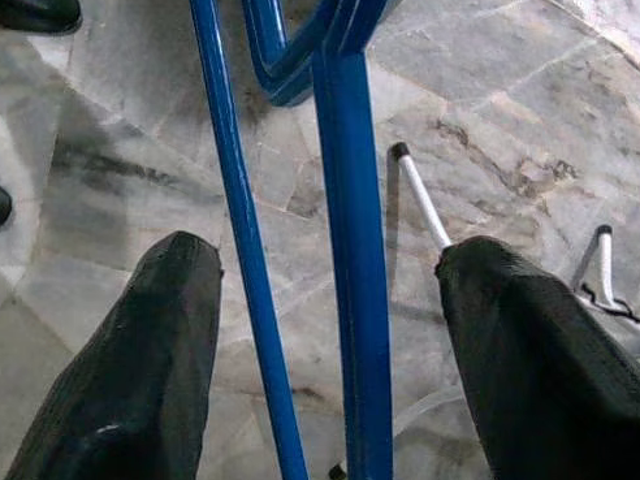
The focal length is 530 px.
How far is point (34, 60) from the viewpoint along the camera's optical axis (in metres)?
0.711

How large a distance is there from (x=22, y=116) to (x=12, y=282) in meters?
0.231

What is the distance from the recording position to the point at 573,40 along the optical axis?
1.116 metres

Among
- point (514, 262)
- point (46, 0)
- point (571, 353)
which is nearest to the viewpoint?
point (571, 353)

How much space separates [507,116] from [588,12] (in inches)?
12.49

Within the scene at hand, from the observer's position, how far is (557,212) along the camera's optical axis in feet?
3.622

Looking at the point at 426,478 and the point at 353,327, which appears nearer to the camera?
the point at 353,327

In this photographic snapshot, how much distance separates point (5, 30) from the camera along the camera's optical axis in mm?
695

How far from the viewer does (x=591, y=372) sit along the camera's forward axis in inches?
2.47

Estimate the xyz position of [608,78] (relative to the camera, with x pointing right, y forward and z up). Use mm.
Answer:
(612, 1154, 343)

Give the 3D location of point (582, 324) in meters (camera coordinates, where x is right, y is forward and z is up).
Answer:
(0.034, 0.069, -0.011)

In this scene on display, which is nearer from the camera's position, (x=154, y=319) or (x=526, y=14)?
(x=154, y=319)

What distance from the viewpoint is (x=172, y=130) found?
2.593ft

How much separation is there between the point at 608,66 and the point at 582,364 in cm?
129.4

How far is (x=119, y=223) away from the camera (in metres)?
0.762

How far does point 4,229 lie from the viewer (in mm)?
701

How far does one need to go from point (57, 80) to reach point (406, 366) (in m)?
0.734

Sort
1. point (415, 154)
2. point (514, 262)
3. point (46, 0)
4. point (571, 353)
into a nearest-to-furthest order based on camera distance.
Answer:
point (571, 353) < point (514, 262) < point (46, 0) < point (415, 154)

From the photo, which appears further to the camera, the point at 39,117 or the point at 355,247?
the point at 39,117

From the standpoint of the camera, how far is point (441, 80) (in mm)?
991

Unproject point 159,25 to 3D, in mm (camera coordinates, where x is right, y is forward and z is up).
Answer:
(-243, 782, 323)

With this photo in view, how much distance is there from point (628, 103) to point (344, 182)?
4.295 ft

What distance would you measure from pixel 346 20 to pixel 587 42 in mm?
1251
